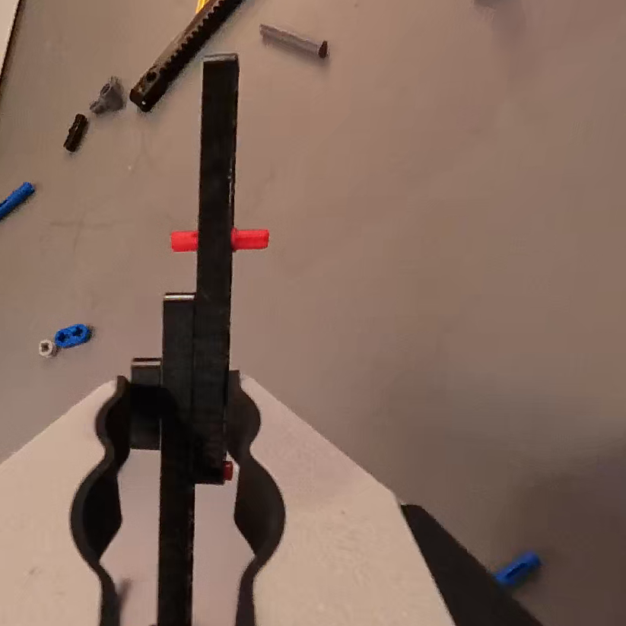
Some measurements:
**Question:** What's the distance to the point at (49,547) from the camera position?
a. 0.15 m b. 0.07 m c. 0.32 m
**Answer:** b

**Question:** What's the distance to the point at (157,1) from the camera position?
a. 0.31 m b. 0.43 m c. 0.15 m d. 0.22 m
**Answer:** a

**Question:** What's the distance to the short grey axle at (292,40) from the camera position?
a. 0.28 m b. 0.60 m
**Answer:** a

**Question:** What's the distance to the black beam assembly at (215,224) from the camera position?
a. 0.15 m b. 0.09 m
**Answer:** a

